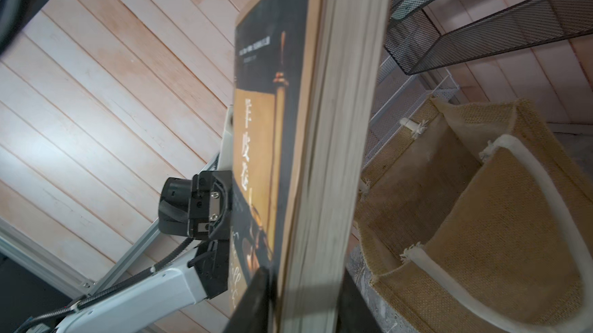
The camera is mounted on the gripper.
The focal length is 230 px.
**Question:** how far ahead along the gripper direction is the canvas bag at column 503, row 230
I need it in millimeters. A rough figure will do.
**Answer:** 131

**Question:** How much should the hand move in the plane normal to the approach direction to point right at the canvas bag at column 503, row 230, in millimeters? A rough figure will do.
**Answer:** 222 right, then 104 down

